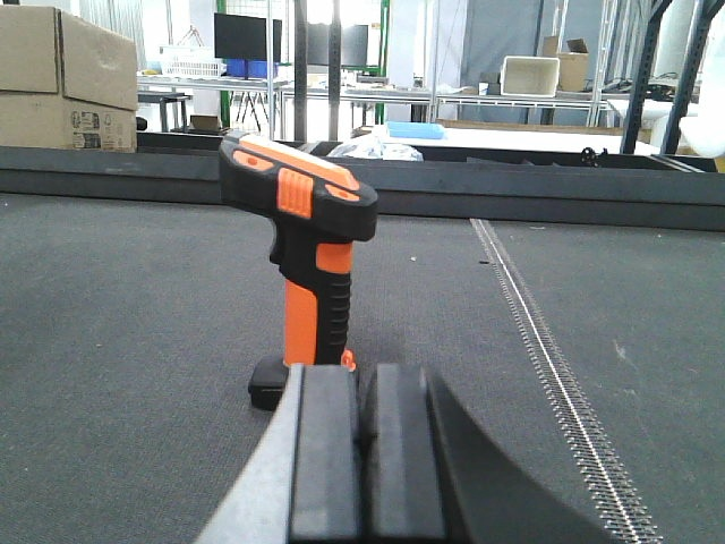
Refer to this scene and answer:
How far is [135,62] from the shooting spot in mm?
1161

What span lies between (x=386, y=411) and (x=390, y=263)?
600 millimetres

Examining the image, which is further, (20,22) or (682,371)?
(20,22)

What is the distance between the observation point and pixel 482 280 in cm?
65.3

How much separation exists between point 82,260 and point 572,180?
0.70 metres

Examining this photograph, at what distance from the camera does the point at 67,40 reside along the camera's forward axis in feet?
3.03

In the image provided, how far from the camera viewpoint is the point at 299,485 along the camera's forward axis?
0.270ft

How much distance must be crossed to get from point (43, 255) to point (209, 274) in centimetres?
21.3

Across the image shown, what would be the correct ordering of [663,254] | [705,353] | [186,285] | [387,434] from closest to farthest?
[387,434], [705,353], [186,285], [663,254]

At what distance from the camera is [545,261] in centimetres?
72.2

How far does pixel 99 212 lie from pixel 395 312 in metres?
0.54

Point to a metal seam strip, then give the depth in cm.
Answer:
(544, 353), 49.5 cm

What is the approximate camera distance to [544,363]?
478 millimetres

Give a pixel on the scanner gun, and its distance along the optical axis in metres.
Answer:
[307, 261], 0.367 metres

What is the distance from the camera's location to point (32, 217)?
830mm

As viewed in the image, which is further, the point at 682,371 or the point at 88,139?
the point at 88,139

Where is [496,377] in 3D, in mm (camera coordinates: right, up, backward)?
(109, -99, -454)

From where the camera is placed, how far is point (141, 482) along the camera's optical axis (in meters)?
0.33

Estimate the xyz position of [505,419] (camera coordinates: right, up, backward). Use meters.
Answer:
(0.103, -0.117, -0.401)
